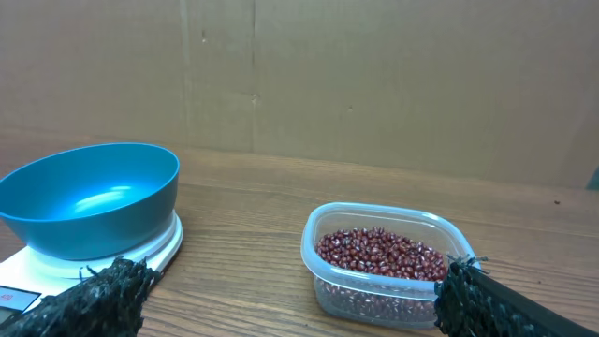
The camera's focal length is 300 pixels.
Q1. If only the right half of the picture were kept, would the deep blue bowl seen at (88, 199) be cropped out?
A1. Yes.

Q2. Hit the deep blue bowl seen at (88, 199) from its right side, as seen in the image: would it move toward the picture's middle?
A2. No.

